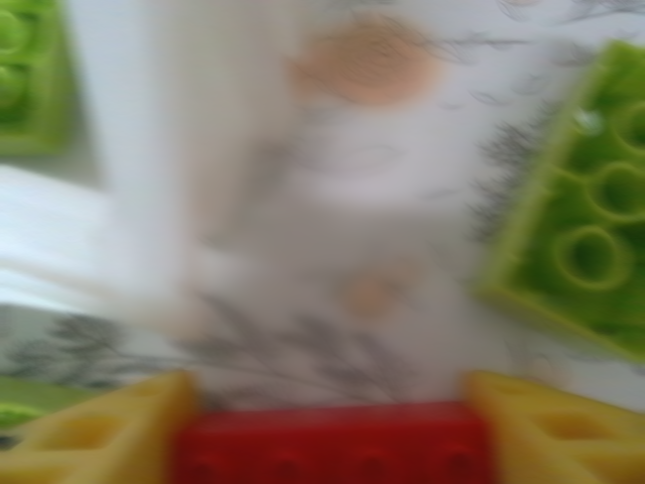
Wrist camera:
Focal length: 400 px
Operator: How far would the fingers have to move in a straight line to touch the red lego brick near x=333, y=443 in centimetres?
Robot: approx. 2.1 cm
